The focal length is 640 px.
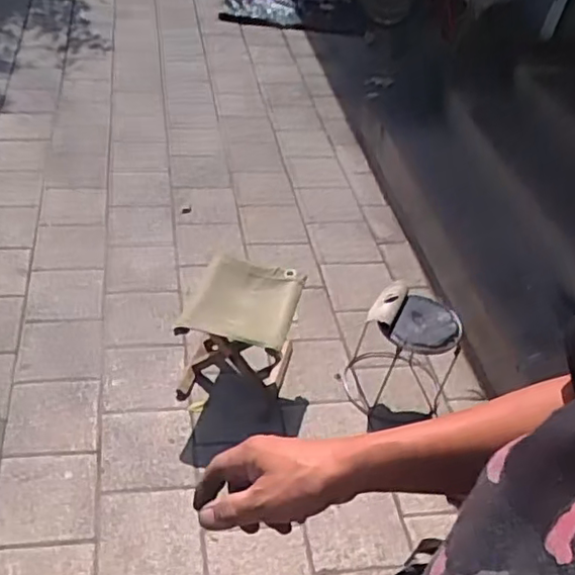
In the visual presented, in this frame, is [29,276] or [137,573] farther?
[29,276]

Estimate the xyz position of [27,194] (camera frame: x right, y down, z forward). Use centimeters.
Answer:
(-92.4, -32.9, 222.8)

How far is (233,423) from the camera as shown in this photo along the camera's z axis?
1690 millimetres

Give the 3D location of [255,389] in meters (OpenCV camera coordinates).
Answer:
(-0.092, 0.288, 1.771)

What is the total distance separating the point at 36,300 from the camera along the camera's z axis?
1901 millimetres

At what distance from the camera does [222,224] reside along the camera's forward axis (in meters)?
2.292

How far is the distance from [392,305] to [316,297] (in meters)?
0.416

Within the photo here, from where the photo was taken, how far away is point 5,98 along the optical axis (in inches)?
101.90

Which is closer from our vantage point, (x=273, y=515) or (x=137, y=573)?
(x=273, y=515)

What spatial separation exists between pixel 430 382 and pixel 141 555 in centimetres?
94.3

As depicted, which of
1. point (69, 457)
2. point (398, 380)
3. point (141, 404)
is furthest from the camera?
point (398, 380)

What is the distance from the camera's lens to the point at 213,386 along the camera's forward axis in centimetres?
175.3

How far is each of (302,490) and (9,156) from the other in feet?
7.175

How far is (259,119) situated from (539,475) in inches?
102.40

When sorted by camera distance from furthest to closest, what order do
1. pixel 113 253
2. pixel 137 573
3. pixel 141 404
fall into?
1. pixel 113 253
2. pixel 141 404
3. pixel 137 573

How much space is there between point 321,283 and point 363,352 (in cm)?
30.0

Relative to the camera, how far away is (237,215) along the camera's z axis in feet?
7.656

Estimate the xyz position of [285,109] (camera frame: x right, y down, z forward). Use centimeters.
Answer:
(-1.6, -77.0, 287.3)

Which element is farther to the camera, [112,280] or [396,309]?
[112,280]

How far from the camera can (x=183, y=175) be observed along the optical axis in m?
2.530

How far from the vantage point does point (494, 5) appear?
262.0 cm

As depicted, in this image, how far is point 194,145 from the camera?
273.5 centimetres

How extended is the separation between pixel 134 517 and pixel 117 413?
306mm
